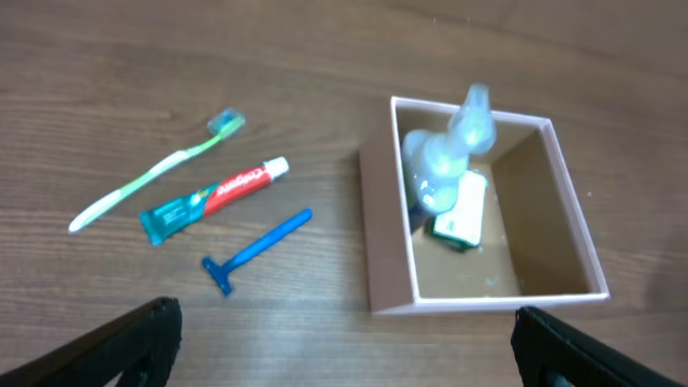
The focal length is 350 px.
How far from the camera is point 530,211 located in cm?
38.8

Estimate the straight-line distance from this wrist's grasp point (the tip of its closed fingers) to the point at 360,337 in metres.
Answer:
0.26

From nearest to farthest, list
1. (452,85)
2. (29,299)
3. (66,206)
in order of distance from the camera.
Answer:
(29,299) < (66,206) < (452,85)

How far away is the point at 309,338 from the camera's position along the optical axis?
12.68 inches

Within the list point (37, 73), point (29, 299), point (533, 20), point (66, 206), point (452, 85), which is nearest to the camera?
point (29, 299)

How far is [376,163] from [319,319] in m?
0.16

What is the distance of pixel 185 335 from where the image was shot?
0.30m

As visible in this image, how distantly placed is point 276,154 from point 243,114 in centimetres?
6.1

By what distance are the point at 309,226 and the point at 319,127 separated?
123 millimetres

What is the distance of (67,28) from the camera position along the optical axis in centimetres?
37.7

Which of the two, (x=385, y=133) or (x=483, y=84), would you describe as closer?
(x=385, y=133)

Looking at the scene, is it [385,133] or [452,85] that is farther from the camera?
[452,85]

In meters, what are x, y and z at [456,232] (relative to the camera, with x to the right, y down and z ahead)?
(0.119, 0.041, 0.373)

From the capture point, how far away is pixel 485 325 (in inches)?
14.68

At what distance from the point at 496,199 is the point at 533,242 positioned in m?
0.08

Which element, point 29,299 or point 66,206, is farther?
point 66,206

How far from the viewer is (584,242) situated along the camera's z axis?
12.72 inches

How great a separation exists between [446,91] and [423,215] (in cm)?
25.7

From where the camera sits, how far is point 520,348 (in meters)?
0.09

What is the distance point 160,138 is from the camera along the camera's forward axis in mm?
358

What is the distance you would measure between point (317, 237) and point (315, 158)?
0.09 m

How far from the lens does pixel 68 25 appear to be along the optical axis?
379mm

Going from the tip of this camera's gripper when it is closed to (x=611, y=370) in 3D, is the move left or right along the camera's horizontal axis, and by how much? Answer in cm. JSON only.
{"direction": "right", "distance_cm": 4.8}

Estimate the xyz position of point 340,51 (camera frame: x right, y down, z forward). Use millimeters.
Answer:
(-7, -193, 470)

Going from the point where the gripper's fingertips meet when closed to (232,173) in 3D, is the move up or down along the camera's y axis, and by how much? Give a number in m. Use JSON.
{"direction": "up", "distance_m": 0.056}

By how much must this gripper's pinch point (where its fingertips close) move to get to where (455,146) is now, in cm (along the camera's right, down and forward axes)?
(8.4, -7.0, 16.8)

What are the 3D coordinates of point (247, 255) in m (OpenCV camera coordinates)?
(-0.089, 0.056, 0.319)
